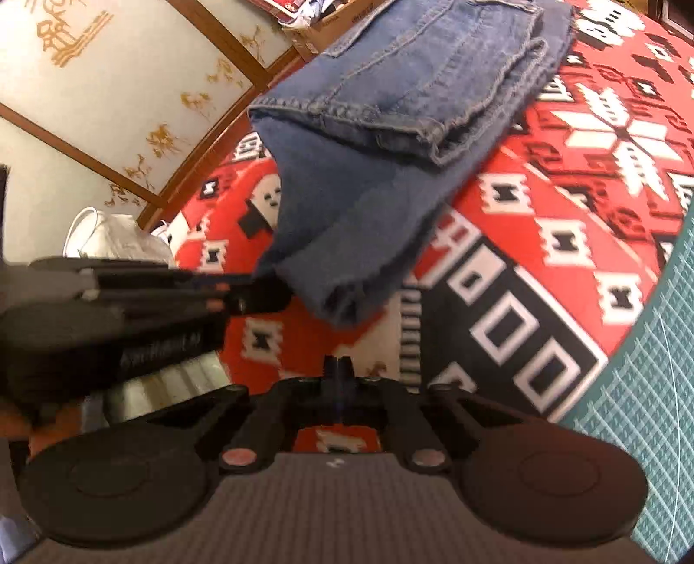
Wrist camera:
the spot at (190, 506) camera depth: 1.5 in.
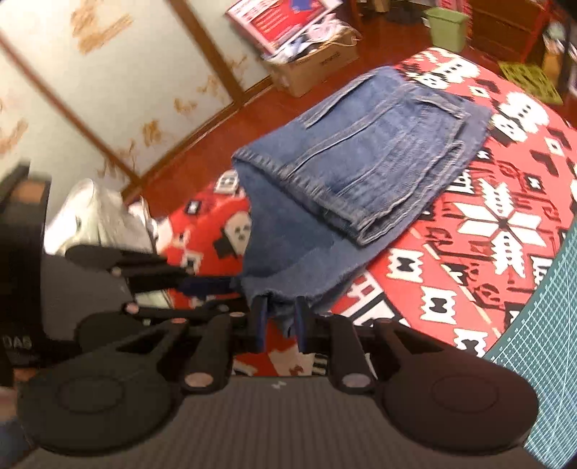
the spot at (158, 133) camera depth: 48.9 in.
